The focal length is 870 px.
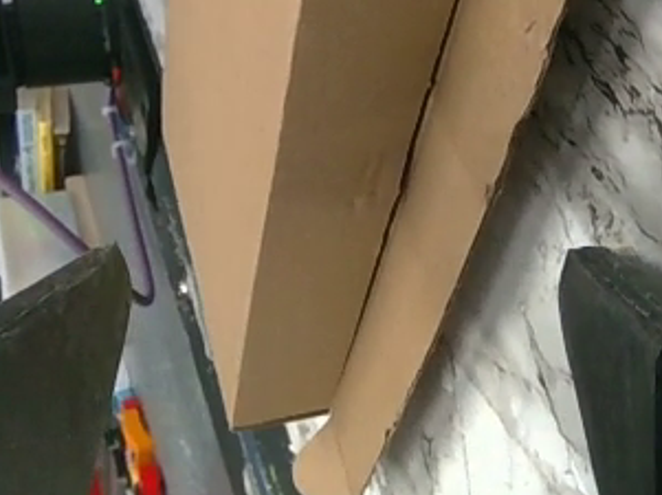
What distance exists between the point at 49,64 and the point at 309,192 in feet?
1.32

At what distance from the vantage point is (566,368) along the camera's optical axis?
16.6 centimetres

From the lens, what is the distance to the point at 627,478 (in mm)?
115

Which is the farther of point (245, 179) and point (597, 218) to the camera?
point (245, 179)

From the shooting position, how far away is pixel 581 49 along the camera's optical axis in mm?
142

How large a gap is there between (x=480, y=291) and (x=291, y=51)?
7.0 cm

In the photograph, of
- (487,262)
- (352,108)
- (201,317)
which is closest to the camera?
(352,108)

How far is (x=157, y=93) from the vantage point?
493 mm

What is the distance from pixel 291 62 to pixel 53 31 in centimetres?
41.6

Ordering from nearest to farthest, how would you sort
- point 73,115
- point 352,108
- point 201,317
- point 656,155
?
point 656,155 < point 352,108 < point 201,317 < point 73,115

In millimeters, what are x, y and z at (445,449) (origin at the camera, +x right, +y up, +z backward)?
(29, -51, -225)

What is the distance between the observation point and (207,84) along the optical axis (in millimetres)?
235

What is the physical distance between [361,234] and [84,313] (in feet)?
0.27

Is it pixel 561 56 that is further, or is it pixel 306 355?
pixel 306 355

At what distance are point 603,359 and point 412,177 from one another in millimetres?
67

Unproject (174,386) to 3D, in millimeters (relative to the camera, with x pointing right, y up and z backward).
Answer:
(-105, -93, -611)

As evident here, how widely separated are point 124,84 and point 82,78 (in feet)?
0.10

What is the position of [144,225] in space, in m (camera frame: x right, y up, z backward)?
(-0.130, 0.017, -0.616)

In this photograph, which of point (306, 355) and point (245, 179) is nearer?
point (245, 179)

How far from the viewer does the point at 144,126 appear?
510 mm

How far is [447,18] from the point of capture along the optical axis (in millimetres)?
153

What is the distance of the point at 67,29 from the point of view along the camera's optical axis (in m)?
0.53

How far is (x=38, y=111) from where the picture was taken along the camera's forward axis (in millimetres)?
928
